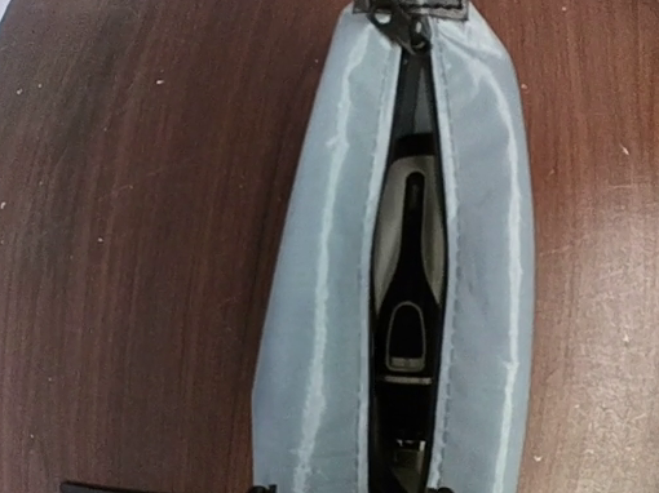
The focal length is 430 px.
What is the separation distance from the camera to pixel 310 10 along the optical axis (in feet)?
0.769

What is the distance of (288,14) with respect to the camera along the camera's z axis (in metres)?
0.238

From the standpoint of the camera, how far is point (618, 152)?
0.563ft

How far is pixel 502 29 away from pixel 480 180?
0.151 m

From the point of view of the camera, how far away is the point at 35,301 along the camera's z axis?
0.252 metres

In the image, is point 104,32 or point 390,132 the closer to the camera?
point 390,132

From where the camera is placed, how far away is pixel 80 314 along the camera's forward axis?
23.7 cm

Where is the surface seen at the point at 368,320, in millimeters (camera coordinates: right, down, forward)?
(9, 17, 97)

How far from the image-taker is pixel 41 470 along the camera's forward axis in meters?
0.226

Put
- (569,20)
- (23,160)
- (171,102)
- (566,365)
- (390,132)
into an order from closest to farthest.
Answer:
(390,132)
(566,365)
(569,20)
(171,102)
(23,160)

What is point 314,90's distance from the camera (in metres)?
0.220

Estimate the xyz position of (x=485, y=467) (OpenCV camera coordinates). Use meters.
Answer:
(0.037, 0.053, 0.090)

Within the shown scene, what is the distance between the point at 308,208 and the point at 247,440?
0.459ft

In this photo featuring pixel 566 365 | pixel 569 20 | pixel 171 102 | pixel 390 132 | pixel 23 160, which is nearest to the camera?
pixel 390 132

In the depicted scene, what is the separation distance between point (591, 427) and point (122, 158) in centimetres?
29.5

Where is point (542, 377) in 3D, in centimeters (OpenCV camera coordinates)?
(9.0, 5.4, 16.3)

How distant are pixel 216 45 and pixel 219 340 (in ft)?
0.584

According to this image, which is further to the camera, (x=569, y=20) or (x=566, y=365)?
(x=569, y=20)

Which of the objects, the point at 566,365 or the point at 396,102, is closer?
the point at 396,102

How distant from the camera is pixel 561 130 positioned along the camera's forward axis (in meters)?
0.182

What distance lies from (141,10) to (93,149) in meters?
0.117

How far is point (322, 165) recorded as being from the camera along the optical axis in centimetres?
10.4

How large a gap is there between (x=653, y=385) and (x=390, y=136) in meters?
0.159
